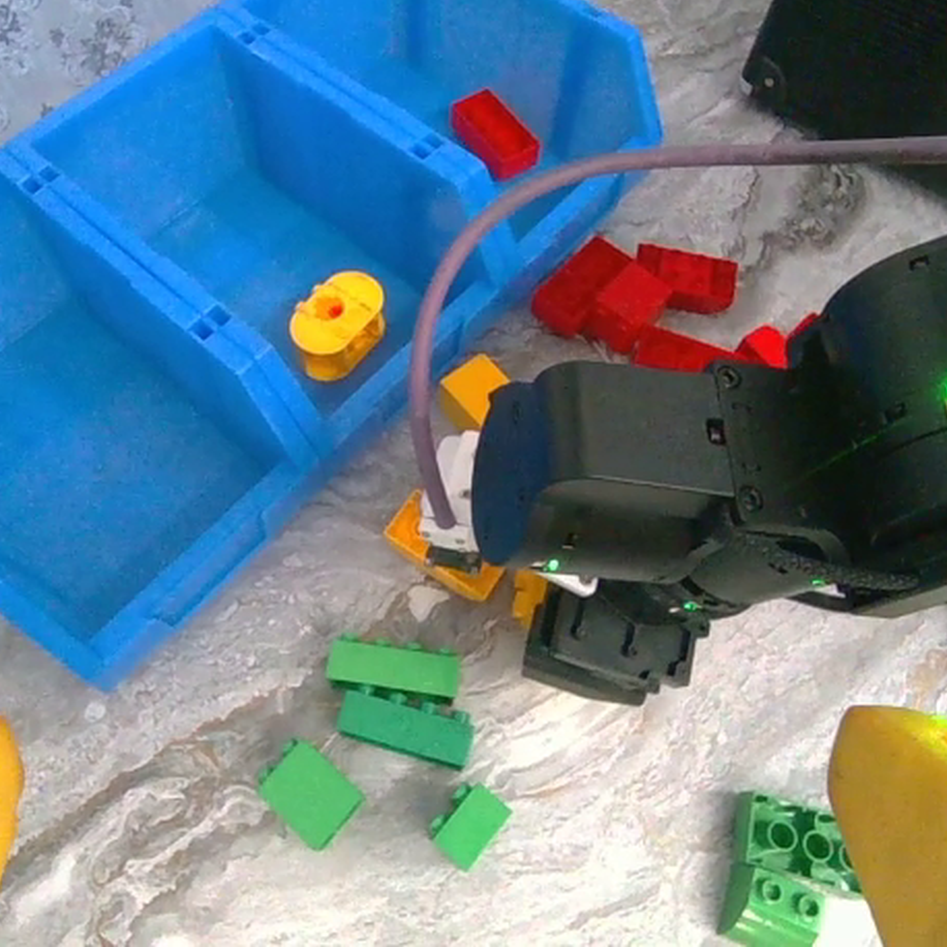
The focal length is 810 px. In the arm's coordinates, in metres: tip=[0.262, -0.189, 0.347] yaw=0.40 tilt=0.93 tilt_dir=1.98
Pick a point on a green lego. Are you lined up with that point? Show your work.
Green lego: at (309, 792)
Going straight down, the gripper lands at: (430, 849)
Error right in the picture ~ -0.055 m
Error up in the picture ~ 0.022 m
Picture right, in the arm's axes = (cos(yaw), sin(yaw)) = (cos(0.40), sin(0.40)) = (0.921, 0.389)
Picture up, in the arm's axes = (-sin(yaw), cos(yaw)) = (-0.389, 0.921)
Move = error right * picture right + error up * picture up = -0.055 * (0.921, 0.389) + 0.022 * (-0.389, 0.921) = (-0.059, -0.001) m
New position = tip + move = (0.262, -0.189) + (-0.059, -0.001) = (0.203, -0.190) m
Length of the move = sqrt((-0.059)**2 + (-0.001)**2) = 0.059 m
Lined up (within 0.02 m)? 0.059 >= 0.02, so no
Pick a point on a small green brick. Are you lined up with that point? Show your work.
Small green brick: at (429, 730)
Going straight down, the gripper lands at: (430, 849)
Error right in the picture ~ -0.001 m
Error up in the picture ~ 0.049 m
Picture right, in the arm's axes = (cos(yaw), sin(yaw)) = (cos(0.40), sin(0.40)) = (0.921, 0.389)
Picture up, in the arm's axes = (-sin(yaw), cos(yaw)) = (-0.389, 0.921)
Move = error right * picture right + error up * picture up = -0.001 * (0.921, 0.389) + 0.049 * (-0.389, 0.921) = (-0.020, 0.045) m
New position = tip + move = (0.262, -0.189) + (-0.020, 0.045) = (0.242, -0.144) m
Length of the move = sqrt((-0.020)**2 + 0.045**2) = 0.049 m
Lined up (within 0.02 m)? 0.049 >= 0.02, so no
